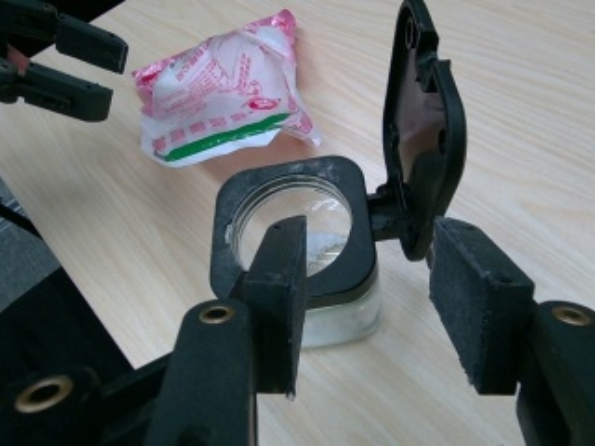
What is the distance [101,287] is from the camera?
291 millimetres

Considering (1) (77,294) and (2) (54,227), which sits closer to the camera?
(2) (54,227)

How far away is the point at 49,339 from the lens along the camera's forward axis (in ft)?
1.201

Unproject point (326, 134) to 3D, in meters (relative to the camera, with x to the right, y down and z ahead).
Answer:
(0.023, -0.070, 0.318)

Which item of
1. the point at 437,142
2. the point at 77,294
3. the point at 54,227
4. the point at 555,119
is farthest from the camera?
the point at 77,294

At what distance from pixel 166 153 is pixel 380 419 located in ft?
0.630

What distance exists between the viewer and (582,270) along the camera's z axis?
0.221 meters

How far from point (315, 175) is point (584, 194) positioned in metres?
0.184

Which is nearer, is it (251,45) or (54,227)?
(251,45)

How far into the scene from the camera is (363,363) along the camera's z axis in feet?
0.736

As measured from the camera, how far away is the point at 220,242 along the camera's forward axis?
18.8 cm

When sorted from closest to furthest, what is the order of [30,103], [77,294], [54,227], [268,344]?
[268,344] → [30,103] → [54,227] → [77,294]

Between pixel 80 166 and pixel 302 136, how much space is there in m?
0.195

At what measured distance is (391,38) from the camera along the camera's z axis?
361mm

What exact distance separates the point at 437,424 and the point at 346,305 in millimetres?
88

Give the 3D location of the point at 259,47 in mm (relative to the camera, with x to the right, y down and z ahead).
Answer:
(-25, -118, 275)

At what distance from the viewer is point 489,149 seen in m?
0.278

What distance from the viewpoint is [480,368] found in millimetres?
75

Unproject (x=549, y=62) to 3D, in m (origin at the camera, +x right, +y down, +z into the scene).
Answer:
(0.204, -0.131, 0.308)

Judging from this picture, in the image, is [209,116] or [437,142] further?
[209,116]

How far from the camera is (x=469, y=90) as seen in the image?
310 millimetres

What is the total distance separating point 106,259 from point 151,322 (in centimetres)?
6.7

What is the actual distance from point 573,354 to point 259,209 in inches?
6.26
